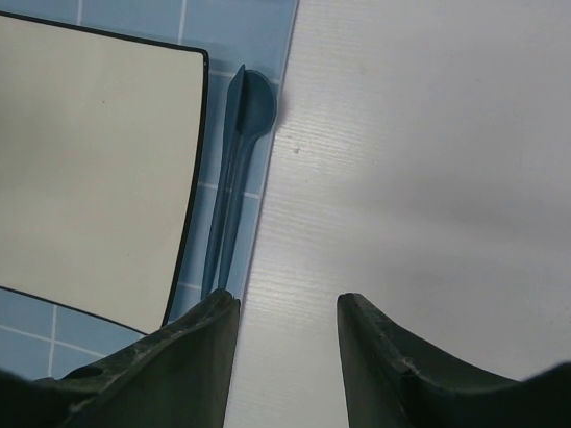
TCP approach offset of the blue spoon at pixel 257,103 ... 0.177 m
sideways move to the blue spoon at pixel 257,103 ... Left: 0.023 m
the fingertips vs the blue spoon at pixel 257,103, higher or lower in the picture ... Lower
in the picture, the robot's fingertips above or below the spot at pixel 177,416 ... Above
